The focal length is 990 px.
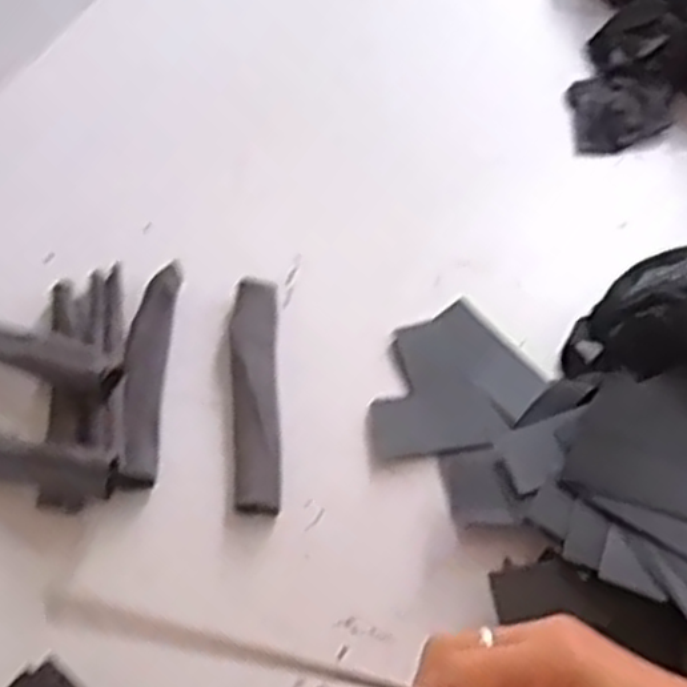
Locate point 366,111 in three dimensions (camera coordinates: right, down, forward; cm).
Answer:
(2.1, -21.2, 90.5)

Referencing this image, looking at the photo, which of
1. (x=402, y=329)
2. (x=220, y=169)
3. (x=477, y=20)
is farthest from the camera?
(x=477, y=20)

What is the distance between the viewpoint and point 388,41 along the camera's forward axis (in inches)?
37.45

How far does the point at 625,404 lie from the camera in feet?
2.345

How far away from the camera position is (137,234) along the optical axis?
2.761 feet

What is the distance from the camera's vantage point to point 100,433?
70.4 centimetres

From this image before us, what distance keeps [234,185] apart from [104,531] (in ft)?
1.092

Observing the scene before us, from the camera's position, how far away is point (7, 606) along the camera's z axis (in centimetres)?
66.8

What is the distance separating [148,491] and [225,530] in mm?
64

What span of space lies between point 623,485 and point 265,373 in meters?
0.274

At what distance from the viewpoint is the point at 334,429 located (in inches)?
29.29

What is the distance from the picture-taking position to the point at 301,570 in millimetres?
690

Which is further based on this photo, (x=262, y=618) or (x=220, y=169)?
(x=220, y=169)

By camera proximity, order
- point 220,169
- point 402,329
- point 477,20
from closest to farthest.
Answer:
point 402,329 < point 220,169 < point 477,20

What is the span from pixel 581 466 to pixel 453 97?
390mm

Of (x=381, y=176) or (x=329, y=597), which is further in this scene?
(x=381, y=176)

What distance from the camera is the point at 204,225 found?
2.788 ft

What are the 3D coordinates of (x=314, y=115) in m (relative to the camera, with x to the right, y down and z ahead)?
(-0.026, -0.208, 0.899)

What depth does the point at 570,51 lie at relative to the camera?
0.950 meters

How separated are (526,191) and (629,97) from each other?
0.443 ft

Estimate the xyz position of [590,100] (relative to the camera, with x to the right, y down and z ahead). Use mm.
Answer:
(219, -216, 890)

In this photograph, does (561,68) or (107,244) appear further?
(561,68)

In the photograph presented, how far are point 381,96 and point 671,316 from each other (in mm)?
343
